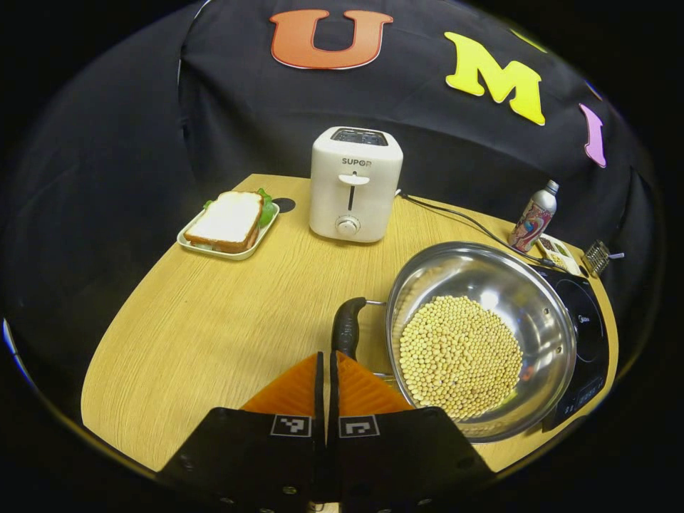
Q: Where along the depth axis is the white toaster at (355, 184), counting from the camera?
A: About 25.2 centimetres.
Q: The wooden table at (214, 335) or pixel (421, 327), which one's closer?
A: The wooden table at (214, 335) is closer to the camera.
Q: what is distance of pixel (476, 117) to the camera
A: Depth: 38.7 centimetres.
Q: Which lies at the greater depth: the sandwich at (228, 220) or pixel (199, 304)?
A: The sandwich at (228, 220) lies farther out.
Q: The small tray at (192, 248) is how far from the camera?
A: Looks like 27.4 centimetres.
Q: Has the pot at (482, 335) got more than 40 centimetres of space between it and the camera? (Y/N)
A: N
